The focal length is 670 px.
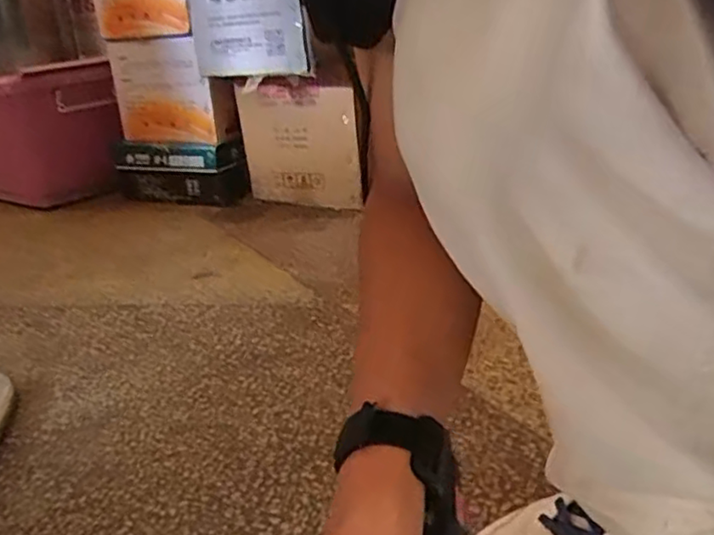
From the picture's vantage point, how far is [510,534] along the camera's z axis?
1.579ft

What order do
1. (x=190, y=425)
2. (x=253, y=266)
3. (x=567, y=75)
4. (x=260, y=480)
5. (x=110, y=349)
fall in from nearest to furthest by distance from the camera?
(x=567, y=75) → (x=260, y=480) → (x=190, y=425) → (x=110, y=349) → (x=253, y=266)

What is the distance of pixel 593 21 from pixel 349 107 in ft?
3.469

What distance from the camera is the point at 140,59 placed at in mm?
1339

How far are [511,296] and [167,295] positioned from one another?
30.44 inches

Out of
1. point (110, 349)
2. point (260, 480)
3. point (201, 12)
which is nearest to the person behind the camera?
point (260, 480)

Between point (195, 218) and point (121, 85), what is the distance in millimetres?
363

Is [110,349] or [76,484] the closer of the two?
[76,484]

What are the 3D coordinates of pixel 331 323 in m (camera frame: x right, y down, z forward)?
(-0.034, 0.074, 0.886)

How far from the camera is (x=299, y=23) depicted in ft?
3.655

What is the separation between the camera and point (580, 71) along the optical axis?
0.229 meters

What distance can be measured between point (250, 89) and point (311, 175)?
0.669 feet

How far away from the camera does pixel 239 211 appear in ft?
4.460

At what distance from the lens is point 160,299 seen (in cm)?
98.5

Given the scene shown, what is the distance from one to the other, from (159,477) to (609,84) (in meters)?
0.545

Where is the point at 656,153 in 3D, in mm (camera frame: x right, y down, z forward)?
(103, -40, 239)

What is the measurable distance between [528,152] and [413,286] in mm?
163

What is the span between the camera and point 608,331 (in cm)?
32.0

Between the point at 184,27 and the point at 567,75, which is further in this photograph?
the point at 184,27

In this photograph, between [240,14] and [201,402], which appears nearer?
[201,402]

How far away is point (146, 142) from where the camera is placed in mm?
1420

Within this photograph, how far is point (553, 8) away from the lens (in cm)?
22.3

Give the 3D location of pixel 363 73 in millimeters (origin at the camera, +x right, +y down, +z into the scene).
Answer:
(3, -105, 364)
